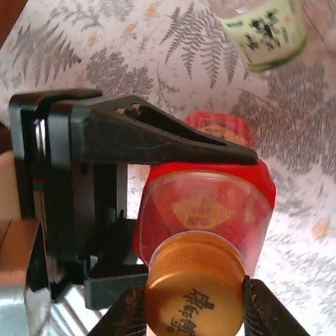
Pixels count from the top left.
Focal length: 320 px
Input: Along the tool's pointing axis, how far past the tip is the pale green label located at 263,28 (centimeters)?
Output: 19.2 centimeters
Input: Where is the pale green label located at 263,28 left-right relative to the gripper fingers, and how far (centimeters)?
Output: Right by 5.4 centimeters
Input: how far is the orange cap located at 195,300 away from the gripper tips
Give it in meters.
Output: 0.011 meters
